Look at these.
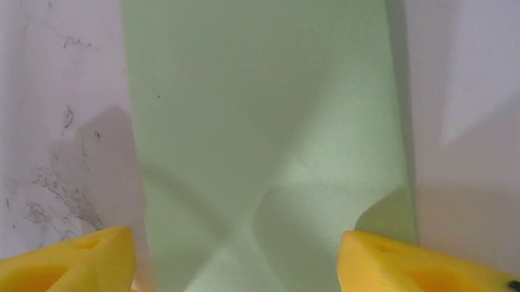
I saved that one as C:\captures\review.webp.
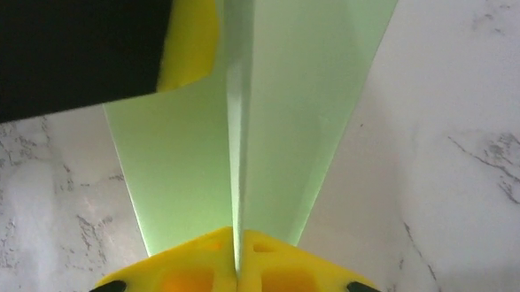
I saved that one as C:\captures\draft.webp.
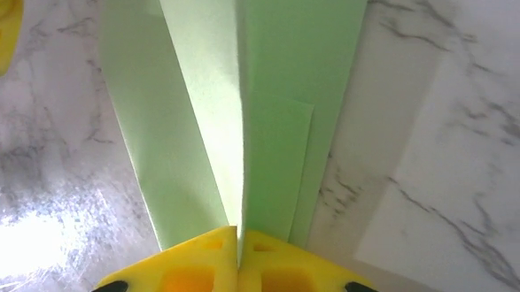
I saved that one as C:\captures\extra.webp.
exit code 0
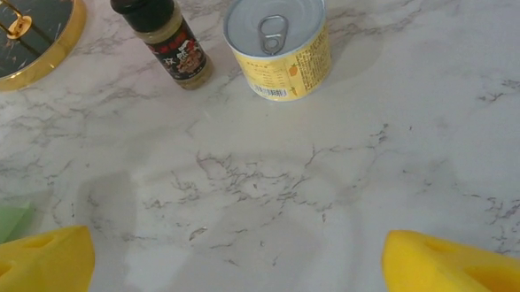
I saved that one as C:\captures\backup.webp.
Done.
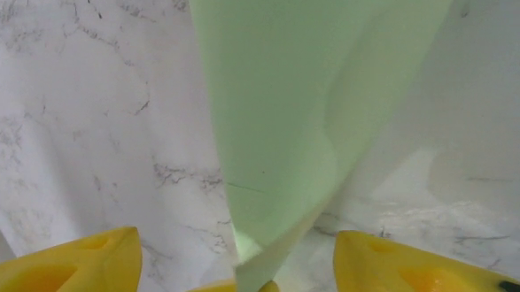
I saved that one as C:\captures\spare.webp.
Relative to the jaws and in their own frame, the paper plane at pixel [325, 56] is 1.0 inches right, 1.7 inches up and 1.2 inches forward.
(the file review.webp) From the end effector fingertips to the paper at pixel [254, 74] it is 1.9 inches.
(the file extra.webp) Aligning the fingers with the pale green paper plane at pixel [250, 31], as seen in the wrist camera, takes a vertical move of 2.1 inches up.
